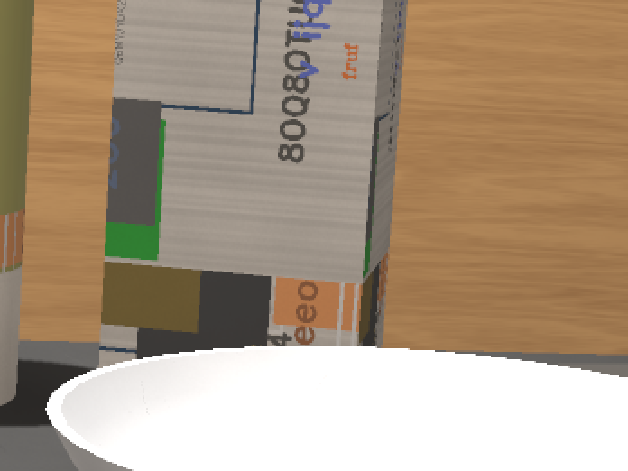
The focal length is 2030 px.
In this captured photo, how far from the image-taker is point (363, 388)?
52.2 cm

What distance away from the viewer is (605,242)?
0.95 meters

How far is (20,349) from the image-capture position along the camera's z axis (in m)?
0.69

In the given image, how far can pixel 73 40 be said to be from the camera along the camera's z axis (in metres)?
0.88

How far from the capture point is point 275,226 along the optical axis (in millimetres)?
551

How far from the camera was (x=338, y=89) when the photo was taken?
0.54 metres

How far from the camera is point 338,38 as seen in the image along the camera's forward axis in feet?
1.78

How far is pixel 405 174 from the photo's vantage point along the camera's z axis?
923 millimetres
